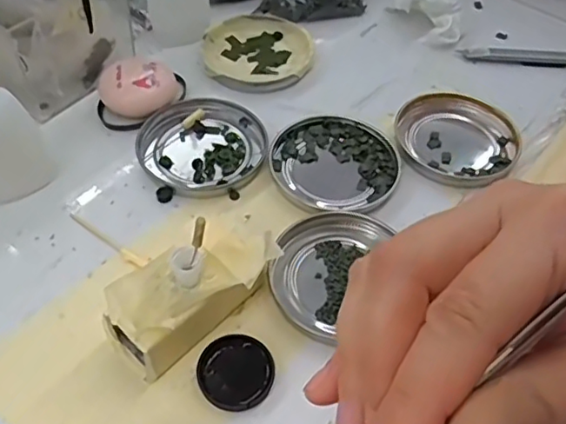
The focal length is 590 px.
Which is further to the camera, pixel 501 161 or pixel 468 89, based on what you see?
pixel 468 89

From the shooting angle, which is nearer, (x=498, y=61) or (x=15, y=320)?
(x=15, y=320)

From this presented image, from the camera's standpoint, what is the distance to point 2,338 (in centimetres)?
29.1

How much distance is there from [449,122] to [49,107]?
0.268 meters

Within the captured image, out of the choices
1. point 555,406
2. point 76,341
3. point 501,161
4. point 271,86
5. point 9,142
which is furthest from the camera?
point 271,86

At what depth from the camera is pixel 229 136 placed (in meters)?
0.384

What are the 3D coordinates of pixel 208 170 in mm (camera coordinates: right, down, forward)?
(-46, -25, 364)

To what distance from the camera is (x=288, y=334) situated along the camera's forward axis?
0.981ft

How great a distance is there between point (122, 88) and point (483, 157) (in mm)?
237

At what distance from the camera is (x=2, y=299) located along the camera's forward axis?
30.4 cm

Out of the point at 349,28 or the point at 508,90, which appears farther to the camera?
the point at 349,28

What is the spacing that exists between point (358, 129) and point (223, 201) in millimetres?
104

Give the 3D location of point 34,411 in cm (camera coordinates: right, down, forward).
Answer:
(-11.3, 9.1, 27.0)

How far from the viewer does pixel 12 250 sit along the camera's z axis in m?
0.323

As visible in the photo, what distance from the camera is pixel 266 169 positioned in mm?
364

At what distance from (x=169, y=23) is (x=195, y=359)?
26.6cm

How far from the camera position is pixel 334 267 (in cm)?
32.5

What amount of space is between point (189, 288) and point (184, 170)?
0.354ft

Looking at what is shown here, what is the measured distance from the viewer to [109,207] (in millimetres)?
345

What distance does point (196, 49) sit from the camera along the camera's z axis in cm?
43.1

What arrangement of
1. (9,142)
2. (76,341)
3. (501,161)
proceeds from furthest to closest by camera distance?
(501,161) > (9,142) > (76,341)

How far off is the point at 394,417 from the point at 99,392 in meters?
0.182

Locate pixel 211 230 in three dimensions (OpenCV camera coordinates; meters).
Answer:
(-0.036, 0.009, 0.296)
